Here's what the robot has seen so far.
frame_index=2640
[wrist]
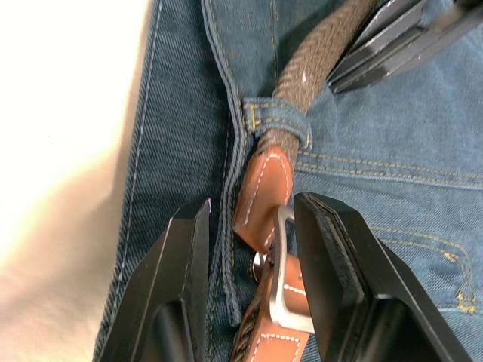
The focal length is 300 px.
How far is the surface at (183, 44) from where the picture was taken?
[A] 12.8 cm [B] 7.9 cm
[A] 12.8 cm
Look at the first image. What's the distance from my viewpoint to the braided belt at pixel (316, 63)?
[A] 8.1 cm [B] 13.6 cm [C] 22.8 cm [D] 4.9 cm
[B] 13.6 cm
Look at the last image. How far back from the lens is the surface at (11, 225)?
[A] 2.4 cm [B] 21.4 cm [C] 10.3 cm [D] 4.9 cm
[C] 10.3 cm
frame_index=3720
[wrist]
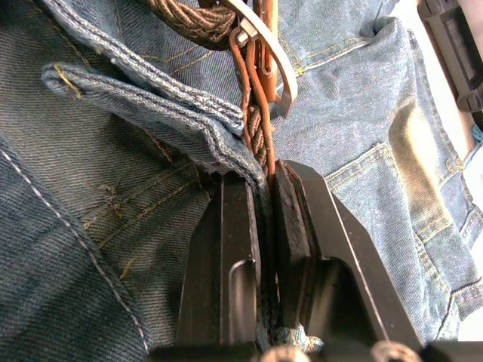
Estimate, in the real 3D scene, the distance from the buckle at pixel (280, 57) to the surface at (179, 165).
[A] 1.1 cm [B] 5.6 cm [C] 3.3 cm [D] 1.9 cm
[B] 5.6 cm
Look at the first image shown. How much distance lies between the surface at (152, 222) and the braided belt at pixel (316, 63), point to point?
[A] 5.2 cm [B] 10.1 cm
[B] 10.1 cm
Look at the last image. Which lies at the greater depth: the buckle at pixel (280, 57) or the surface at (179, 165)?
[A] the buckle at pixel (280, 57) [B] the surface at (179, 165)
[B] the surface at (179, 165)
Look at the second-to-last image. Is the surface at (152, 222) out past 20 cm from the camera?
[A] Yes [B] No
[B] No
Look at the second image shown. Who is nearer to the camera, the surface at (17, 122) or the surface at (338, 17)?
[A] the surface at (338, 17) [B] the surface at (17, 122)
[B] the surface at (17, 122)
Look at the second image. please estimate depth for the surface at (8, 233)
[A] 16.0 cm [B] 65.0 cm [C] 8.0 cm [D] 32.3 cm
[C] 8.0 cm
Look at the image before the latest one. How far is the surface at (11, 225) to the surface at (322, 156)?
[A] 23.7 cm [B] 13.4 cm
[B] 13.4 cm
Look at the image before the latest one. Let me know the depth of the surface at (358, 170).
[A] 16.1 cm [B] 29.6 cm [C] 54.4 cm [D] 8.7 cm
[A] 16.1 cm
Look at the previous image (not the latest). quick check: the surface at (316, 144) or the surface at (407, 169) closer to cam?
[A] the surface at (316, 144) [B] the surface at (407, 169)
[A] the surface at (316, 144)
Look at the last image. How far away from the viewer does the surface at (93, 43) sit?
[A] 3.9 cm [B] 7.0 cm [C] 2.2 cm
[B] 7.0 cm
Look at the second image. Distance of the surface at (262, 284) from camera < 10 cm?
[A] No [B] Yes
[B] Yes
